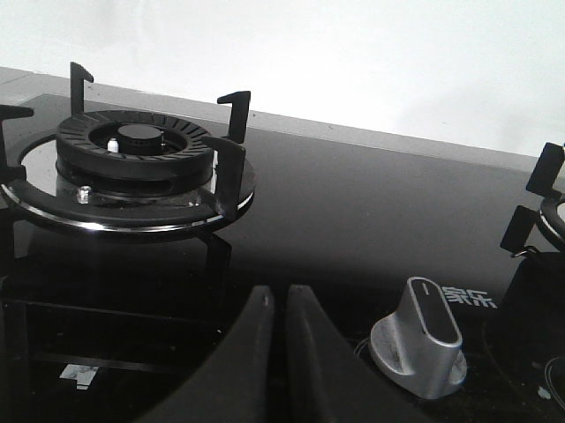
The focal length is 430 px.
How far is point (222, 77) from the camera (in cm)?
56.7
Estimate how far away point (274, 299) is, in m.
0.229
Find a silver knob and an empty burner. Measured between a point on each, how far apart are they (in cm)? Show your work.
Silver knob: at (424, 338), depth ≈ 16.9 cm
Empty burner: at (133, 154), depth ≈ 30.6 cm
Gap in the image plane ≈ 18.0 cm
Depth gap = 30.6 - 16.9 = 13.7 cm
Distance = √(gap in the image plane² + depth gap²) = √(18.0² + 13.7²) = 22.6 cm
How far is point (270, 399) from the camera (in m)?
0.174
